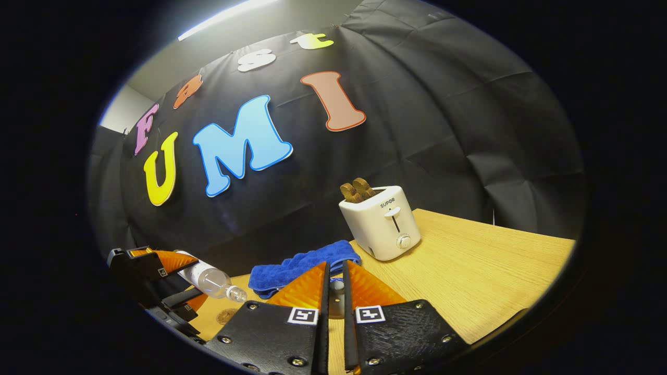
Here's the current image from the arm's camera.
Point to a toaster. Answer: <383, 224>
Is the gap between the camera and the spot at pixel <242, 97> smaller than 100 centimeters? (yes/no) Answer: yes
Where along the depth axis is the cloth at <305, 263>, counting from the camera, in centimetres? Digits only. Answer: 39
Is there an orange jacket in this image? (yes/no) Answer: no
